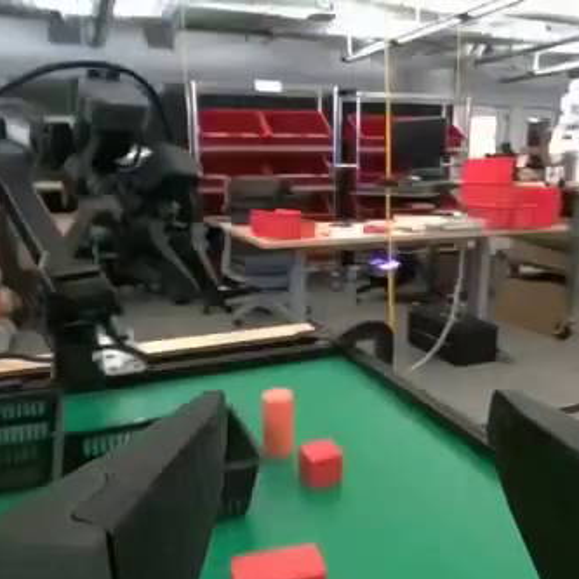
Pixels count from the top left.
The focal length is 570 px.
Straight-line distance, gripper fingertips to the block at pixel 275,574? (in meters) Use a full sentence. The Euclidean distance from the gripper fingertips to the block at pixel 275,574 is 0.29 meters.
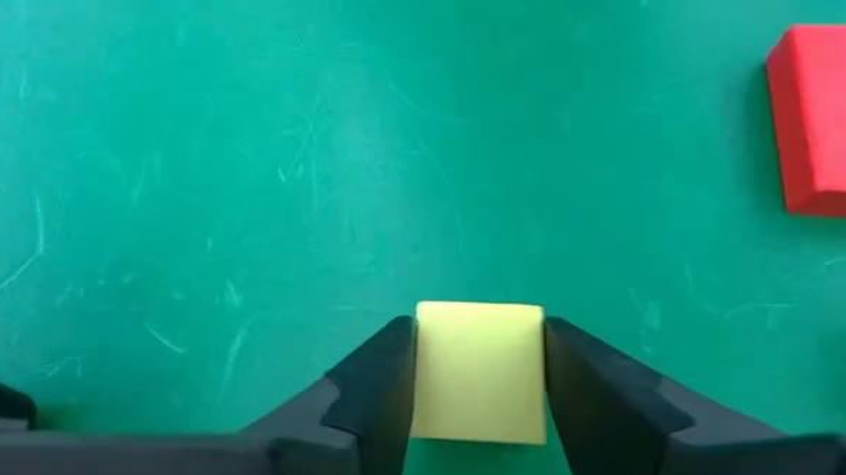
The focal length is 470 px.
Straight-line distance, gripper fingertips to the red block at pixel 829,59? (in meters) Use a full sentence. The Euclidean distance from the gripper fingertips to the red block at pixel 829,59 is 0.15 meters.
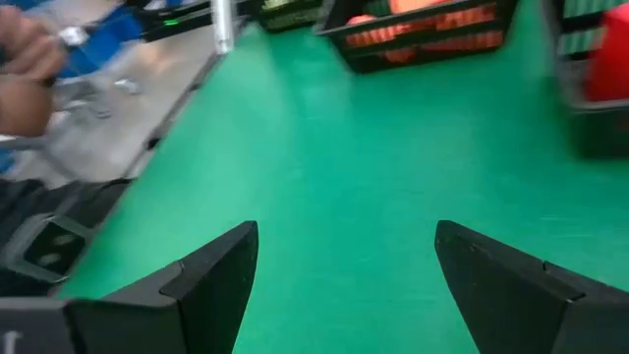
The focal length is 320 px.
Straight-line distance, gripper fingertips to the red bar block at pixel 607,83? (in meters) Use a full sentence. The Euclidean distance from the gripper fingertips to the red bar block at pixel 607,83 is 0.17 meters.
